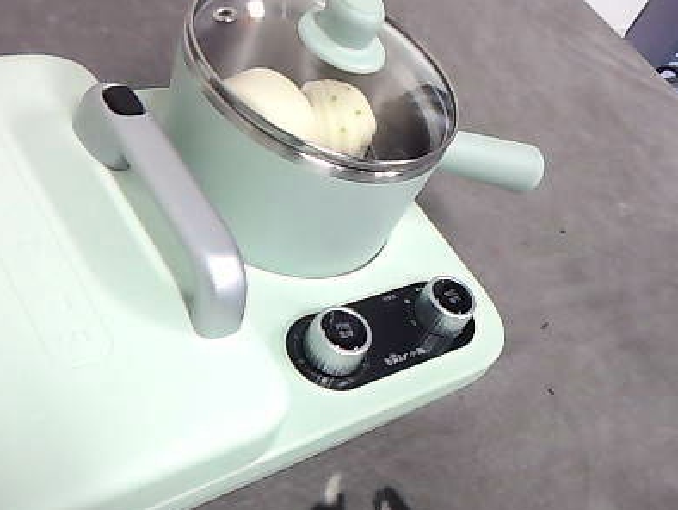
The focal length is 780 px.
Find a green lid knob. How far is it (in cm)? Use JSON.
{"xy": [338, 33], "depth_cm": 40.0}
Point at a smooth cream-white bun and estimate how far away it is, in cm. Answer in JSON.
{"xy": [262, 87], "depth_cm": 41.5}
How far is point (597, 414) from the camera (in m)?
0.565
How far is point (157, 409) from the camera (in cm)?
32.7
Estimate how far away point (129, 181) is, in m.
0.389
